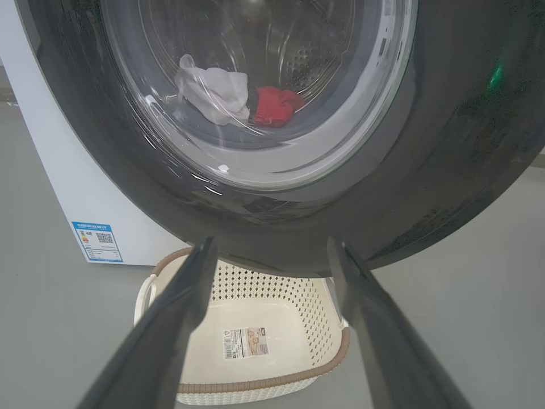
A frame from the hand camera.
Q: Need depth of the clothes at pixel (273, 106) from the camera. Answer in meters. Digits only.
A: 0.451
Q: Pixel (133, 244) is how far from the camera (meters)? Digits only.
A: 0.540
Q: Compute the depth of pixel (30, 222) in camera coordinates. Answer in meters. Digits only.
A: 0.664
Q: Compute the depth of pixel (356, 362) in camera coordinates. Answer in meters. Digits only.
A: 0.504
Q: Where along the depth axis is pixel (540, 247), counting from the camera (meters)? Digits only.
A: 0.861
Q: Checking: how far is pixel (376, 359) from my camera right now (meters)? Digits only.
A: 0.063
